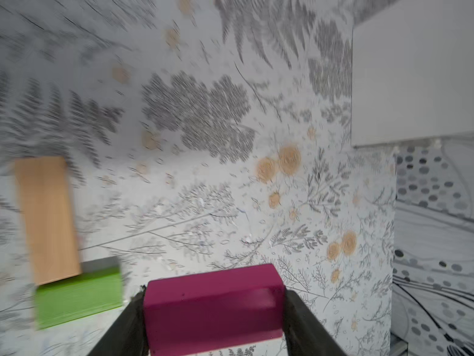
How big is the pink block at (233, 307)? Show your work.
True span ≈ 5.8 cm
Edges: (144, 322), (284, 299)
Span in the image = sqrt((284 - 144)^2 + (322 - 299)^2) = 142 px
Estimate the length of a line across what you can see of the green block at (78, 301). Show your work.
True span ≈ 3.2 cm
Edges: (72, 277), (83, 316)
Span in the image = sqrt((83 - 72)^2 + (316 - 277)^2) = 41 px
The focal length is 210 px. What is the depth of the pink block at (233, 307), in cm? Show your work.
Distance from the camera = focal length * true span / span in the image = 210 * 5.8 / 142 = 8.6 cm
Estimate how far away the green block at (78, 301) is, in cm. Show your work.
Distance from the camera = focal length * true span / span in the image = 210 * 3.2 / 41 = 16.4 cm
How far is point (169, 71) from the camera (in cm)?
20.0
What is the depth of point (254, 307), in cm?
8.6
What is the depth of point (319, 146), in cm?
29.6
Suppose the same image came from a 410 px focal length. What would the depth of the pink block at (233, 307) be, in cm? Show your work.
Distance from the camera = focal length * true span / span in the image = 410 * 5.8 / 142 = 16.7 cm
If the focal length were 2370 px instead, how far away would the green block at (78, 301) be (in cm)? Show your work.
Distance from the camera = focal length * true span / span in the image = 2370 * 3.2 / 41 = 185.0 cm
